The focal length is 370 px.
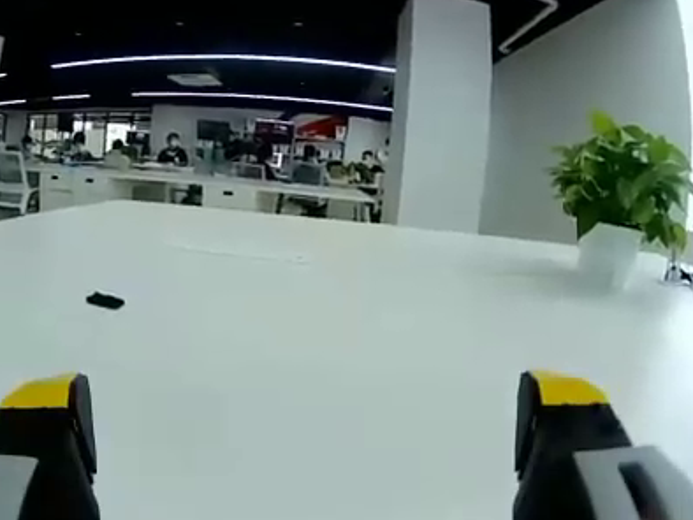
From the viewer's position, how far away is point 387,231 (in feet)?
3.551

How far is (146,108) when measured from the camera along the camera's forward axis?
14.205 feet

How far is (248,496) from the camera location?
0.159m

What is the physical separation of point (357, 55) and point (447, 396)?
4852 millimetres

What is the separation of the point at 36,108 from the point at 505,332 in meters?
6.601

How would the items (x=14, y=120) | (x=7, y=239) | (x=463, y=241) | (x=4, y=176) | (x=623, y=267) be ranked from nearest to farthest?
(x=7, y=239) < (x=623, y=267) < (x=463, y=241) < (x=4, y=176) < (x=14, y=120)

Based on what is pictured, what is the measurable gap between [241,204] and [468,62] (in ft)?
6.941

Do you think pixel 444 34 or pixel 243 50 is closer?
pixel 444 34

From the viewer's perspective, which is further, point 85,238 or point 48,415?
point 85,238

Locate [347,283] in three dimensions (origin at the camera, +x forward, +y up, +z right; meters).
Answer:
(0.543, -0.035, 0.002)

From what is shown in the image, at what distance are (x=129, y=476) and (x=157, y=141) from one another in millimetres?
5497

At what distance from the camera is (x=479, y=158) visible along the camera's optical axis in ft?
9.135

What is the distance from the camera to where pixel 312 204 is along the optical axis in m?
4.921

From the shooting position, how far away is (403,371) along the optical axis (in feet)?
1.025

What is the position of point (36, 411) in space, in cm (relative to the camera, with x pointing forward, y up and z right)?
(6.4, -4.2, -7.6)

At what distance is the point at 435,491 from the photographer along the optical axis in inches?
6.97

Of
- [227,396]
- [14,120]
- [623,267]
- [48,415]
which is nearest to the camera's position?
[48,415]

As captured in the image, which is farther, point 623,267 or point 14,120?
point 14,120

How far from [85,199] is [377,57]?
150.52 inches

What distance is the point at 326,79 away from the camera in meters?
4.713

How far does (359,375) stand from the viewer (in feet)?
0.989

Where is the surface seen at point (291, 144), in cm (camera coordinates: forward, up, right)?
(491.3, 158.9, -75.4)

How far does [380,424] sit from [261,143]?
199.28 inches
